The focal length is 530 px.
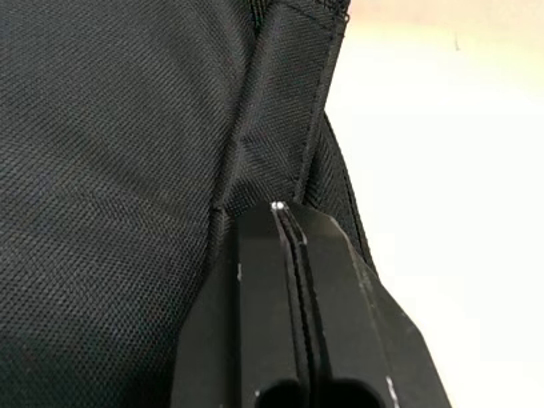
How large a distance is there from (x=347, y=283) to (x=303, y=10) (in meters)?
0.074

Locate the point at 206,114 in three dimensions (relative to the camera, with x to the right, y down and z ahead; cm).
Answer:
(-1.3, -1.8, 10.2)

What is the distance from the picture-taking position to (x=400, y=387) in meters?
0.060

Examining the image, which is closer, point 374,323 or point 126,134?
point 374,323

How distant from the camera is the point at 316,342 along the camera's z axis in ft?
0.207

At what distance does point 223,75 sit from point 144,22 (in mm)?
19

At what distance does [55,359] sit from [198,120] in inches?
1.98

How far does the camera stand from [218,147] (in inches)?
3.99

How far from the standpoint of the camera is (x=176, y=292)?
0.085m

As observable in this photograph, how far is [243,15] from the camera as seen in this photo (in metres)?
0.116

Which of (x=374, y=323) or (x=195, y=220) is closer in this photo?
(x=374, y=323)

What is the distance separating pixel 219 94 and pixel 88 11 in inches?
1.16

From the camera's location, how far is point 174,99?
98 millimetres

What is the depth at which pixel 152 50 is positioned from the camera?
0.098 meters

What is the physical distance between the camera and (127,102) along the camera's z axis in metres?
0.091

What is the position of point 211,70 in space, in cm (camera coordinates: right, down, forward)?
(-1.2, -2.7, 10.6)

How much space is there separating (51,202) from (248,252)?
31 mm

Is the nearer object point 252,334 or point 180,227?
point 252,334

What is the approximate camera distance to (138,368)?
76mm

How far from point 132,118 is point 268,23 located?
0.042 metres

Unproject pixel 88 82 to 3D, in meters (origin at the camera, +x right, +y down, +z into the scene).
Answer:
(-0.032, -0.021, 0.088)
